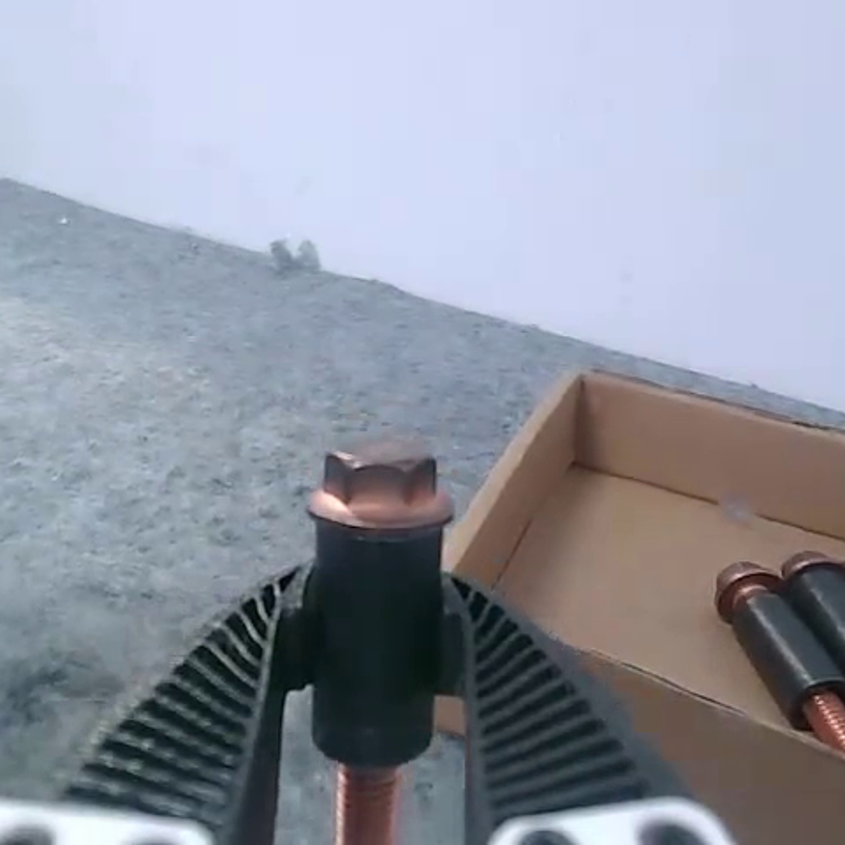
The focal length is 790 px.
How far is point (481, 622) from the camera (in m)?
0.108
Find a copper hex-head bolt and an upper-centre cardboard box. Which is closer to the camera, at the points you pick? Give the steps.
Copper hex-head bolt: at (798, 669), depth ≈ 20.9 cm
Upper-centre cardboard box: at (632, 488), depth ≈ 30.5 cm
Compare the depths: 20.9 < 30.5
Closer: copper hex-head bolt
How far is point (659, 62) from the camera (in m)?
0.384
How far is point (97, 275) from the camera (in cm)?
46.2
